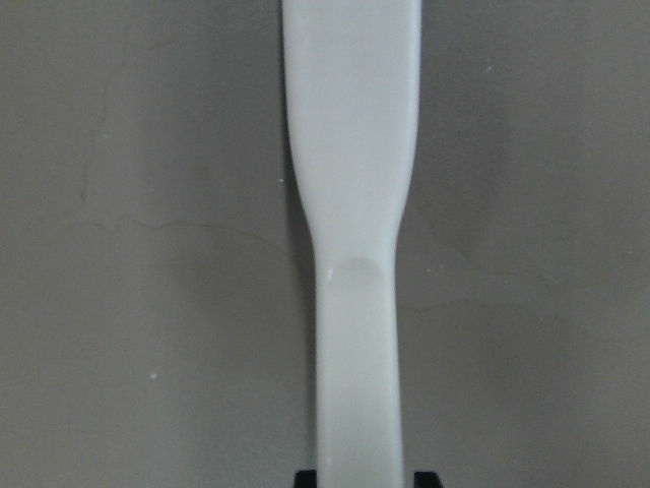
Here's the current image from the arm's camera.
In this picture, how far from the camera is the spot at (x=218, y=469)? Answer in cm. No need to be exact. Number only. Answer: 21
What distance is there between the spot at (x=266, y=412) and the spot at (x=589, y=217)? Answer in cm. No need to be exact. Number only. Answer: 16
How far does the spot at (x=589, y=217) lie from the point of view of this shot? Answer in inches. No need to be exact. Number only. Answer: 8
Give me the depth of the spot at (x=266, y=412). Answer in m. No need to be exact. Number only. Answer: 0.20
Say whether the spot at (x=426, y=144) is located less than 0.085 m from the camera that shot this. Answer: No.
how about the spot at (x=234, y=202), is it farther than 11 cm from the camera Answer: Yes.
